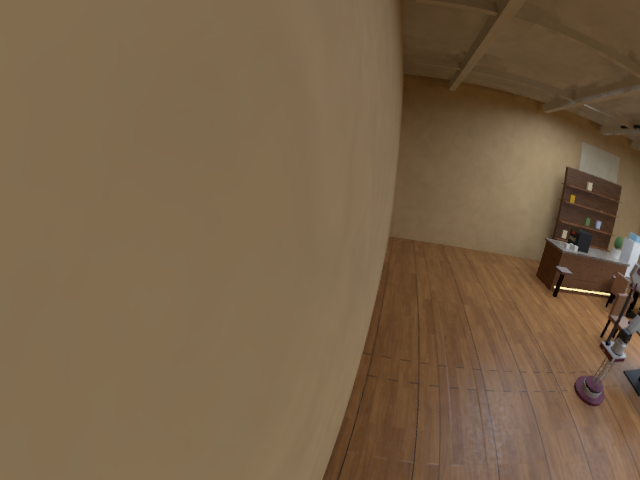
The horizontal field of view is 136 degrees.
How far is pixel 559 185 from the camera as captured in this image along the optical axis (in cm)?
546.1

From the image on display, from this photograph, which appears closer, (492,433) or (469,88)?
(492,433)

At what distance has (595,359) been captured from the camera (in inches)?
91.08

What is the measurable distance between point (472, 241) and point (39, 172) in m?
8.097

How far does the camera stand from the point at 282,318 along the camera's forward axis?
285 mm

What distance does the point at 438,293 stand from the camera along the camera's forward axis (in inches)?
177.62

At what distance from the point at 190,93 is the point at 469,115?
25.285 ft

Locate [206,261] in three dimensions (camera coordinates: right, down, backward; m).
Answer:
(-0.067, 0.013, -0.149)

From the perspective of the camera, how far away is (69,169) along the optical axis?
0.061 metres

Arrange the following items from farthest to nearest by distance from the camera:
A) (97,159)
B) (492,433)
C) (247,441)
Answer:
(492,433) > (247,441) > (97,159)

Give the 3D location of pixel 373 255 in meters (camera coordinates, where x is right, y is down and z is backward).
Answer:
(0.338, 0.098, -1.676)

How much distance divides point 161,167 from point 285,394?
0.339 meters

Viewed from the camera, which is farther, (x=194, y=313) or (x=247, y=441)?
(x=247, y=441)

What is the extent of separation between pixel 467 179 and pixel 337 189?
7.301 m

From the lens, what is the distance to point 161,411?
0.113 m

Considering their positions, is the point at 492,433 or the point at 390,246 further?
the point at 390,246

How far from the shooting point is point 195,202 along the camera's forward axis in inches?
5.20

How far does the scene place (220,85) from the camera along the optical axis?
0.129m

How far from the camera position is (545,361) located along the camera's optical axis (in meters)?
2.580

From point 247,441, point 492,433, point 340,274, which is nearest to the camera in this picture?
point 247,441

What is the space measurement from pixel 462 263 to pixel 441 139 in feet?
10.710

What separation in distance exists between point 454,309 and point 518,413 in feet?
7.228

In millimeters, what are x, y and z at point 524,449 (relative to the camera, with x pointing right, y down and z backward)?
(1981, 2030, -1488)
